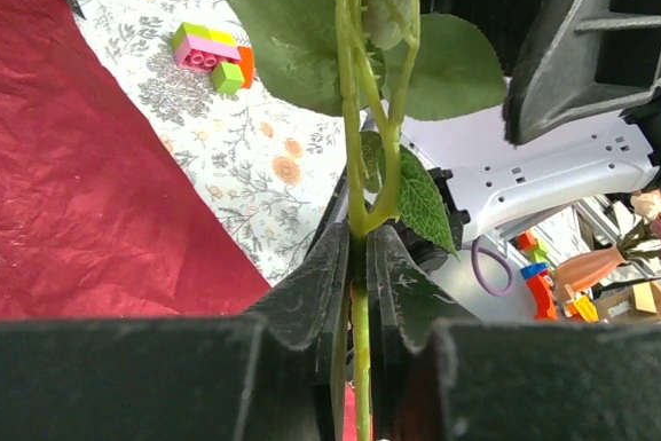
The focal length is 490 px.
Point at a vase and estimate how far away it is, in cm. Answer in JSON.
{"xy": [585, 268], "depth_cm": 86.6}
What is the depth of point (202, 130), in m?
0.51
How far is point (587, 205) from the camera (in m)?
1.22
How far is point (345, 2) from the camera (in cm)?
11.4
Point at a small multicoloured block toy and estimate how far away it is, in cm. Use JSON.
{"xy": [209, 53], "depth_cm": 54.4}
